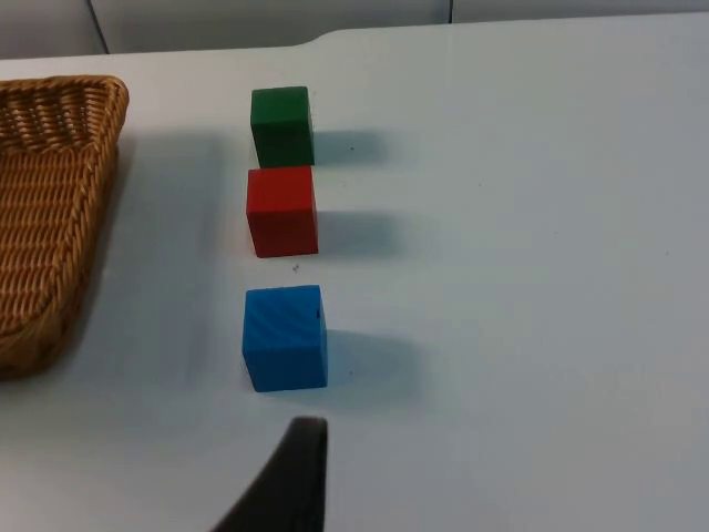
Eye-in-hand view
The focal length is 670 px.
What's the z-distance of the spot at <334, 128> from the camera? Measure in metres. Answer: 0.64 metres
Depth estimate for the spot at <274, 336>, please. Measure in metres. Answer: 0.41 metres
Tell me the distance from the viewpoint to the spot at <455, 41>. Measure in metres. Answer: 0.72 metres
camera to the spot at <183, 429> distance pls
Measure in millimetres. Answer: 436 millimetres
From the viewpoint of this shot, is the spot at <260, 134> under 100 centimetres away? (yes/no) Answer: Yes
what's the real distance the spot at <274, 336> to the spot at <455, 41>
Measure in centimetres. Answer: 45 centimetres
